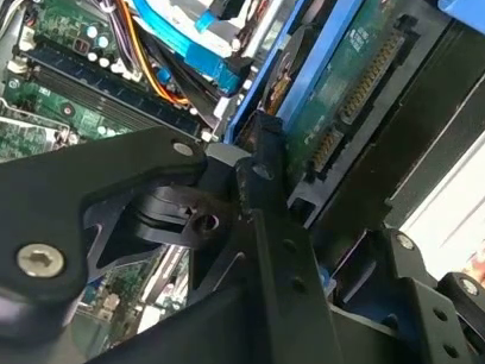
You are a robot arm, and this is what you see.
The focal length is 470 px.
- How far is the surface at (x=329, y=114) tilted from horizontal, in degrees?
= 84
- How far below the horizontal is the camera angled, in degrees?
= 60
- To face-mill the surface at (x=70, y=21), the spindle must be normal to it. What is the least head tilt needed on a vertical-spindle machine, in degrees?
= 8
